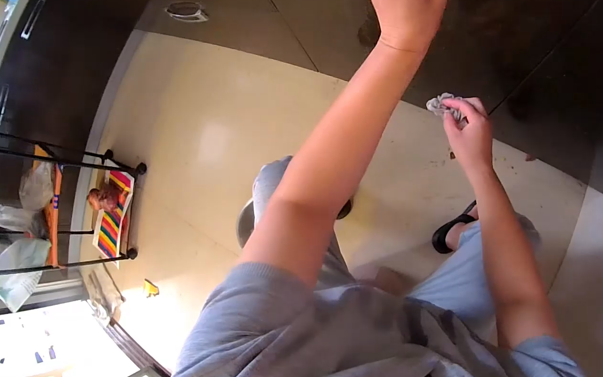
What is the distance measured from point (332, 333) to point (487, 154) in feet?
1.039

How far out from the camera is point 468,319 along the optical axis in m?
0.376

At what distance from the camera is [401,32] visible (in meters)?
0.219

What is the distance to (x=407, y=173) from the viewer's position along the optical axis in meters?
0.846

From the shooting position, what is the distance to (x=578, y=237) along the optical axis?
574 mm

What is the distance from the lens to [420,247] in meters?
0.794

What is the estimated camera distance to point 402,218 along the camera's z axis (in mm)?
844

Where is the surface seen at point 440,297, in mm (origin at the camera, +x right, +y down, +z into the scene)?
(225, 187, 425)

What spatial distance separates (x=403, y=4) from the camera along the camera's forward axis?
191mm

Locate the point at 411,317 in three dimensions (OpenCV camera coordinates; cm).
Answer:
(11.6, 14.6, 28.6)

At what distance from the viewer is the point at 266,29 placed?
71.0 centimetres

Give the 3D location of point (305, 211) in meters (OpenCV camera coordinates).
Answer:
(0.003, 0.022, 0.277)

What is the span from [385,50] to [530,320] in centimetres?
34.4

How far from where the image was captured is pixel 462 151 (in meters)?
0.361
